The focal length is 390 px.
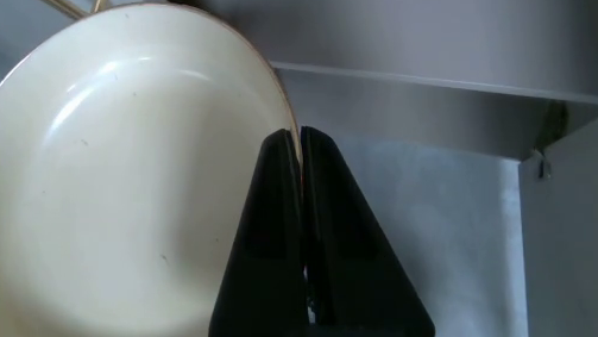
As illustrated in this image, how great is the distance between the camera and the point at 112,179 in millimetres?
166

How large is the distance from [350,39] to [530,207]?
31.7 cm

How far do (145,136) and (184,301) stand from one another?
7.3 cm

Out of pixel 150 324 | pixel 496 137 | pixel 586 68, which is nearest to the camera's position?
pixel 150 324

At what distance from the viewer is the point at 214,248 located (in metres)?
0.15

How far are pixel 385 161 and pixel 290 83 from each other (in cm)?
25.1

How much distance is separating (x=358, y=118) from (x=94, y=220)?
58.1 centimetres

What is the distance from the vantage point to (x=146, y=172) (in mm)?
166

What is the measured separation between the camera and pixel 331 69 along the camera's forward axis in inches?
17.25

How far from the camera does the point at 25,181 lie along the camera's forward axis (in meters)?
0.16

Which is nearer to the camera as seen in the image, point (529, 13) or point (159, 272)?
point (159, 272)

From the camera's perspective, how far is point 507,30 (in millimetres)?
390

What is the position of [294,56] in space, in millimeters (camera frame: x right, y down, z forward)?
(-6, -131, 447)

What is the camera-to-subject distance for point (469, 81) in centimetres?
39.3

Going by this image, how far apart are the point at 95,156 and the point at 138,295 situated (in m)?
0.06

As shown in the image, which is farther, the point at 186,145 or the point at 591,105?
the point at 591,105

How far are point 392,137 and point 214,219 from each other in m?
0.56

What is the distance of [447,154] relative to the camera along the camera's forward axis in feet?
2.55

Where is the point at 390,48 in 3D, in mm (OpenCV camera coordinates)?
(97, -129, 419)

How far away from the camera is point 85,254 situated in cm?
15.8

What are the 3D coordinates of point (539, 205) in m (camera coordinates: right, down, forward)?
(0.286, 0.043, 0.489)

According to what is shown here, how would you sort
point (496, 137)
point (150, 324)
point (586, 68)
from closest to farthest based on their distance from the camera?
point (150, 324)
point (586, 68)
point (496, 137)
